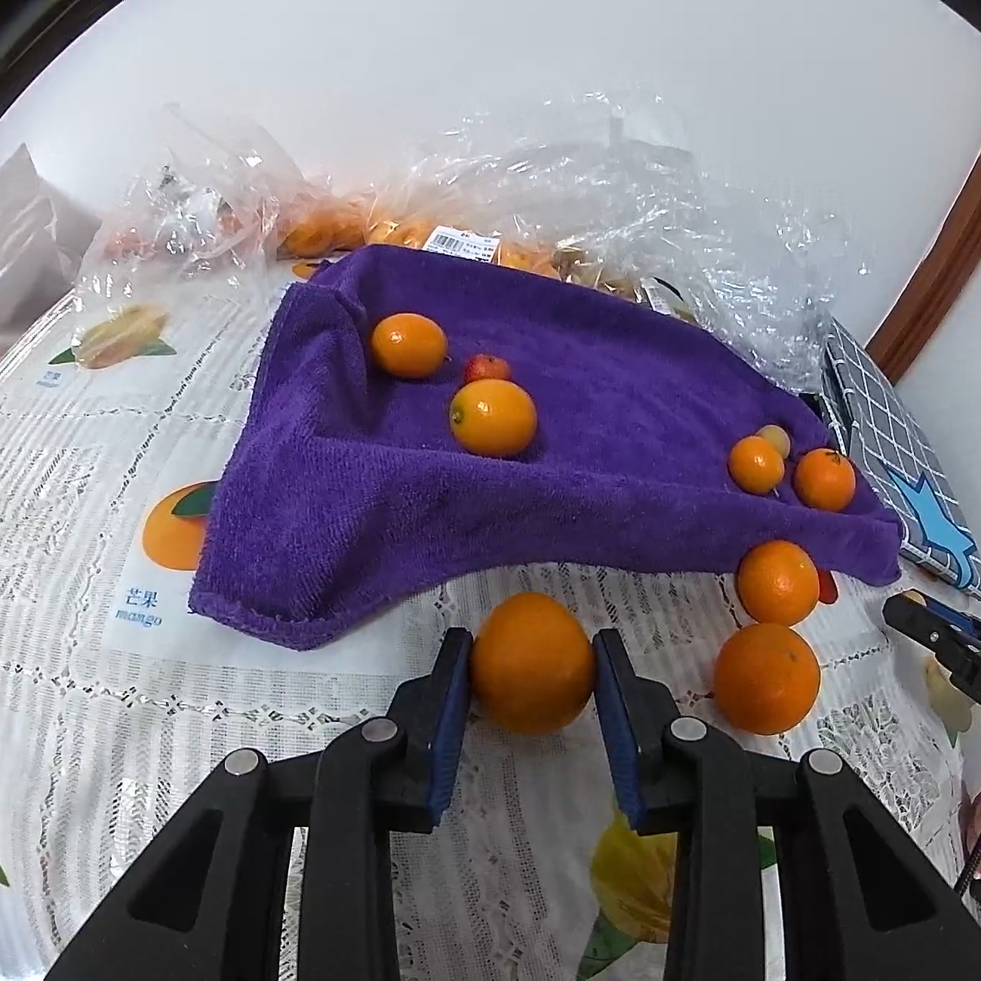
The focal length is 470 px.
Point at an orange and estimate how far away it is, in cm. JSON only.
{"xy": [533, 665], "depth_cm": 10.5}
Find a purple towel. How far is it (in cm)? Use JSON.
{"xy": [600, 453], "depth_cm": 21.8}
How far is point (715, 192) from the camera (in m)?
0.30
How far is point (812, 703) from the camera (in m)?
0.13
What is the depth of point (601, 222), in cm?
35.5
